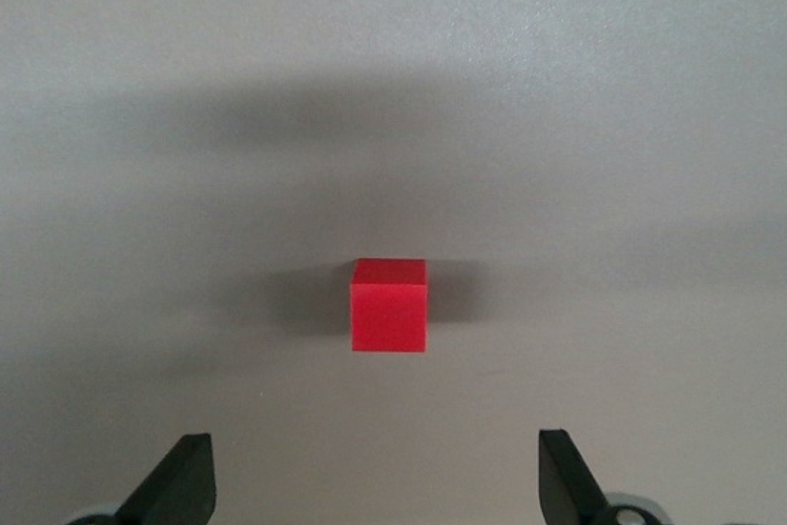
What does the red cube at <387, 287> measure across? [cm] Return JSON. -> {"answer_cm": 4}
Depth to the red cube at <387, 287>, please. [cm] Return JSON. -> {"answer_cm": 25}
